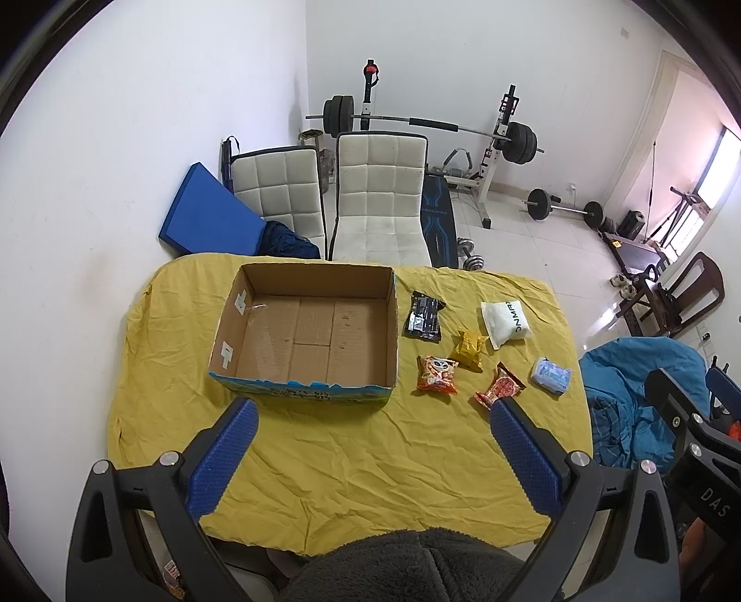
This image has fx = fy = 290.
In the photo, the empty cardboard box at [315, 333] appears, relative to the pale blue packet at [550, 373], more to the left.
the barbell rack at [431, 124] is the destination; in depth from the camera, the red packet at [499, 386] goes farther
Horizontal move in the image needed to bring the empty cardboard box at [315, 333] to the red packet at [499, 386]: right.
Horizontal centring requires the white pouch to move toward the left.
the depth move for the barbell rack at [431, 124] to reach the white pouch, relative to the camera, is closer
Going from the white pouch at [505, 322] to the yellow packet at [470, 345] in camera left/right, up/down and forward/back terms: 3.6 inches left, 1.8 inches down and 0.7 inches back.
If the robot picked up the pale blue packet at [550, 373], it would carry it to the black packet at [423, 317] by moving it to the left in the frame.
